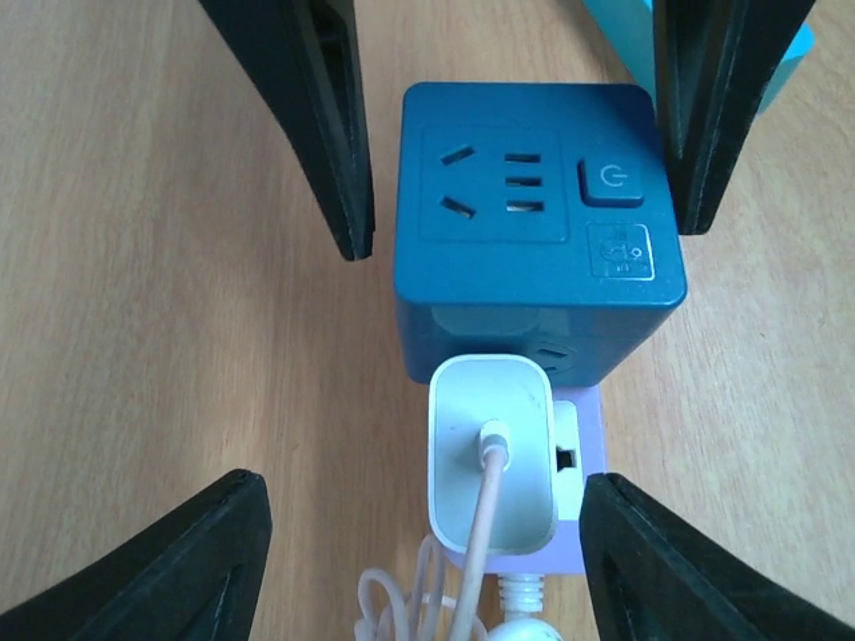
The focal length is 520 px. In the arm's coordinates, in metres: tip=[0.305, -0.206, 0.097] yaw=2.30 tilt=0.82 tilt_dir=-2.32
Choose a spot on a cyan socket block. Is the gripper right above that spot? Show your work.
Cyan socket block: at (539, 241)
Going straight down, the gripper lands at: (434, 503)
Offset right in the image ≈ 0.023 m
Offset up in the image ≈ 0.051 m
Image right, in the arm's axes = (cos(yaw), sin(yaw)) = (cos(2.30), sin(2.30)) = (-0.666, 0.746)
Image up, in the arm's axes = (-sin(yaw), cos(yaw)) = (-0.746, -0.666)
Move = offset right · image right + offset up · image up = 0.023 · (-0.666, 0.746) + 0.051 · (-0.746, -0.666) = (-0.053, -0.017) m
Target = tip + move = (0.305, -0.206) + (-0.053, -0.017) = (0.252, -0.223) m
Distance to move = √((-0.053)² + (-0.017)²) = 0.056 m
Lined up (within 0.02 m)? 0.056 ≥ 0.02, so no
